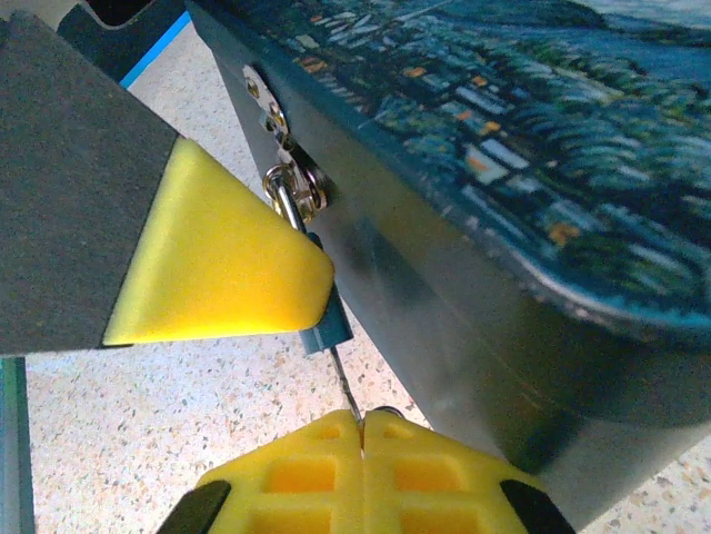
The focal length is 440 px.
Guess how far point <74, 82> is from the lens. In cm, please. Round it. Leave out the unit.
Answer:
7
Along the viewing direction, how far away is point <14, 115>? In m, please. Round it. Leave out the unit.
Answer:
0.07
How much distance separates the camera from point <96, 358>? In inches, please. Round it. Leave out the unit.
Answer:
11
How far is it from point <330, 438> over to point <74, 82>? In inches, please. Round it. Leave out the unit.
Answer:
3
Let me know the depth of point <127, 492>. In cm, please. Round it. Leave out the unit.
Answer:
21
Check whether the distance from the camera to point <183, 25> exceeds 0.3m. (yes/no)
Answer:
Yes.
